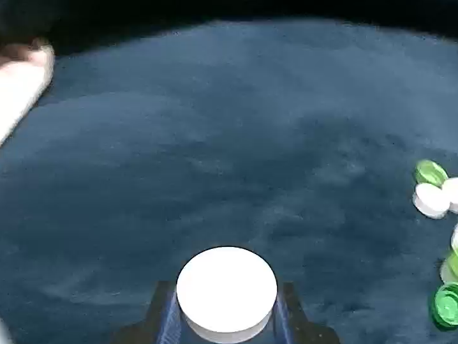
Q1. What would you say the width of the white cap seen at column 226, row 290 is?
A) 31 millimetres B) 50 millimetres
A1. A

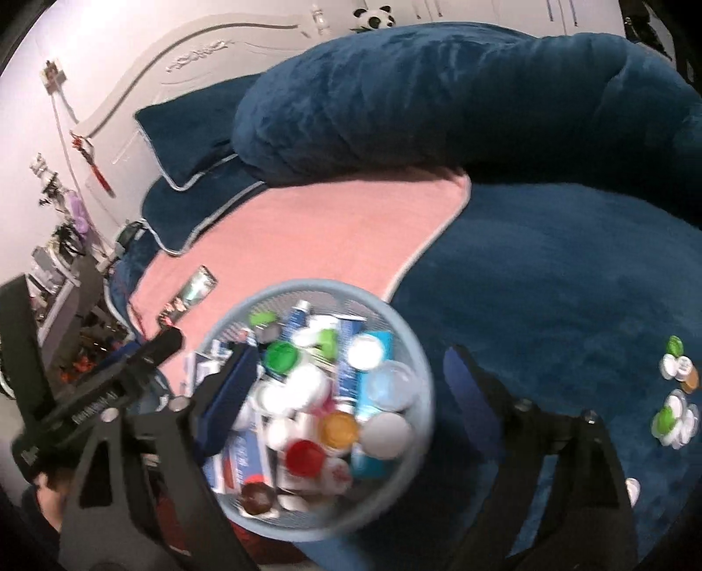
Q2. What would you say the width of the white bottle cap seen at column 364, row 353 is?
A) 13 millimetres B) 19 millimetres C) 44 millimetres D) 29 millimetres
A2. D

